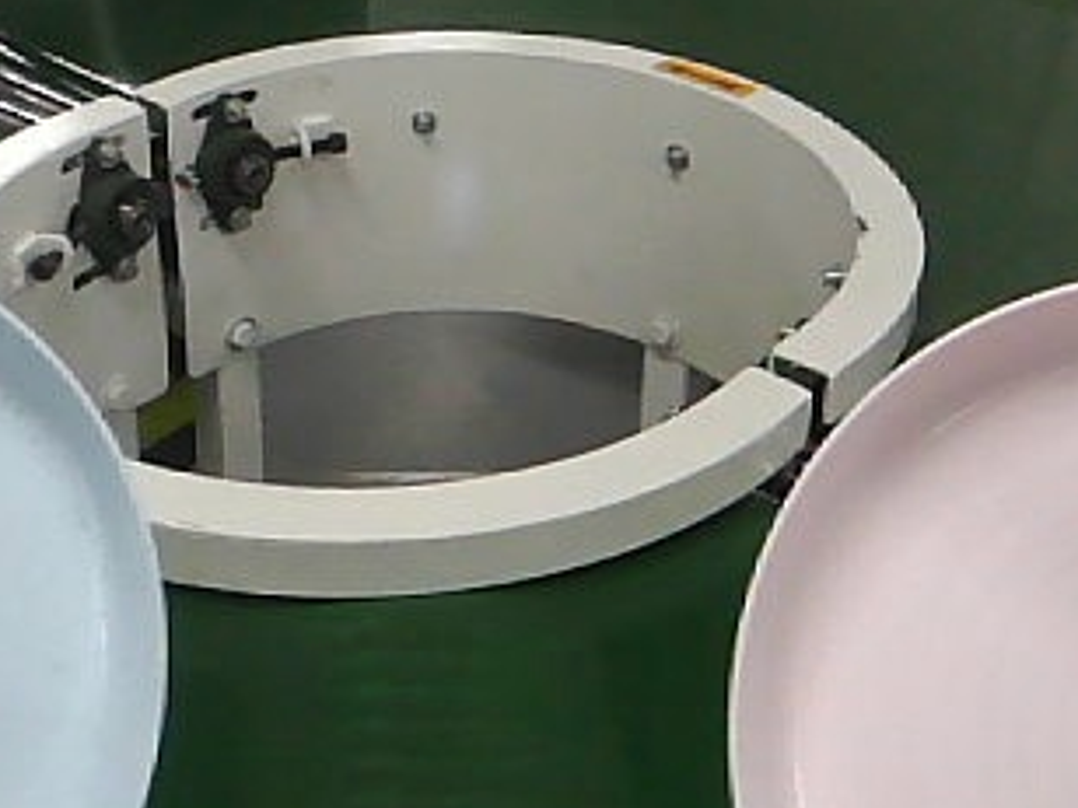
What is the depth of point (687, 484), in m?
0.817
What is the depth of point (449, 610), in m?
0.780
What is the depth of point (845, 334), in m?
0.922
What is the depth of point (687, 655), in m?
0.762
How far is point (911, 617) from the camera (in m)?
0.350
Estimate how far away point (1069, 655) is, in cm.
34.2
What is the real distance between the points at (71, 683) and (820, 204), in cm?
84.9
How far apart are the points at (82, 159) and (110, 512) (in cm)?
82.3
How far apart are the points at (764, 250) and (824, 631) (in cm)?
88.1
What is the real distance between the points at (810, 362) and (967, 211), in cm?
29.4
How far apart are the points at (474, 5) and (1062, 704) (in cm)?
118.8
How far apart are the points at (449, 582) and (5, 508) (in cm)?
44.4
